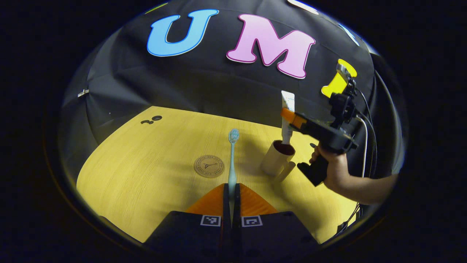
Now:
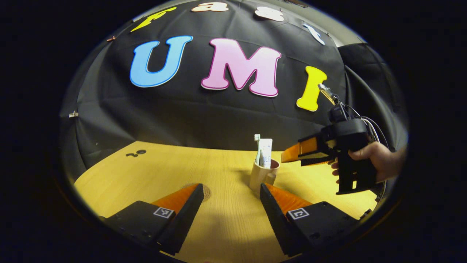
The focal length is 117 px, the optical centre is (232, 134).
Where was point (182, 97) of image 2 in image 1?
[205, 66]
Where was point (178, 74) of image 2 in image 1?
[201, 45]
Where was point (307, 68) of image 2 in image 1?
[339, 60]
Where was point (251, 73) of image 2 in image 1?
[281, 52]
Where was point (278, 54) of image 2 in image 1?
[312, 41]
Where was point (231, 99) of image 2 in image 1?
[257, 74]
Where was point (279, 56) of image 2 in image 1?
[313, 42]
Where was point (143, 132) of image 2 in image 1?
[159, 98]
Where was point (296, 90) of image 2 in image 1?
[324, 78]
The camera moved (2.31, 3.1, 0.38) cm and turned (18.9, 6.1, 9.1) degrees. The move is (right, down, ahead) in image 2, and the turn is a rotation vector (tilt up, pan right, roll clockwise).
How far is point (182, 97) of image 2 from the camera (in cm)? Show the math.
In image 1: (205, 66)
Lens distortion: too large to triangulate
Depth ≈ 44.9 cm
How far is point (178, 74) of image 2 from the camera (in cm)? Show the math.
In image 1: (201, 45)
Lens distortion: too large to triangulate
Depth ≈ 40.2 cm
